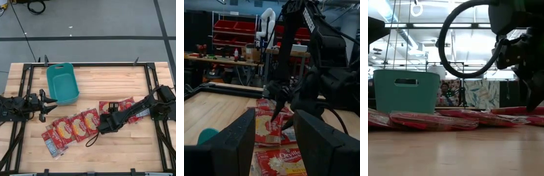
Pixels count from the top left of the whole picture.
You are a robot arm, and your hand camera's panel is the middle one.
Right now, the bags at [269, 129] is 33 cm from the gripper tips.
